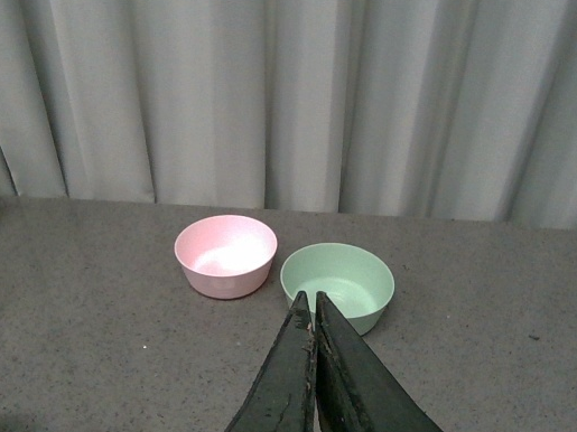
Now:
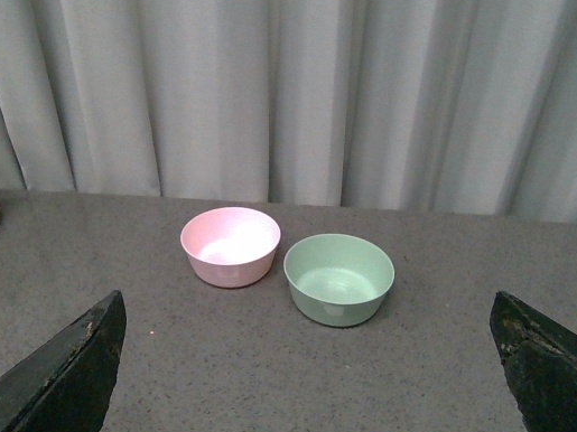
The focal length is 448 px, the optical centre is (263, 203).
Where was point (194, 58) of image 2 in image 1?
[188, 62]
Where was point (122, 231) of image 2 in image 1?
[115, 239]
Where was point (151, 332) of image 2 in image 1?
[144, 347]
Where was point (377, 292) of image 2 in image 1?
[376, 305]
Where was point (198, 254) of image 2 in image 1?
[193, 265]
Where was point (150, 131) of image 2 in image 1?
[143, 136]
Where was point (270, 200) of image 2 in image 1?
[266, 206]
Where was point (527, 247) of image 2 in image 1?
[528, 255]
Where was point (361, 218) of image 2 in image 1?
[359, 225]
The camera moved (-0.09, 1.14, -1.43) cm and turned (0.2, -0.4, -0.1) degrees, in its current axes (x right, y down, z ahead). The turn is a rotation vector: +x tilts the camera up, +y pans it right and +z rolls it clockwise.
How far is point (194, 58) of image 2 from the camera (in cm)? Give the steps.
In image 1: (188, 62)
Lens distortion: small
With the camera's turn undone = (188, 62) rotated by (-0.2, 0.4, 0.1) degrees = (192, 64)
Disparity in y = 64 − 58 = 6 px, too small to triangulate
Depth ≈ 58.1 cm
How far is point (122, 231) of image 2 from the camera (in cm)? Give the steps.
In image 1: (115, 239)
Lens distortion: small
With the camera's turn undone = (115, 239) rotated by (-0.2, 0.4, 0.1) degrees = (118, 240)
Disparity in y = 240 − 231 = 9 px, too small to triangulate
Depth ≈ 62.3 cm
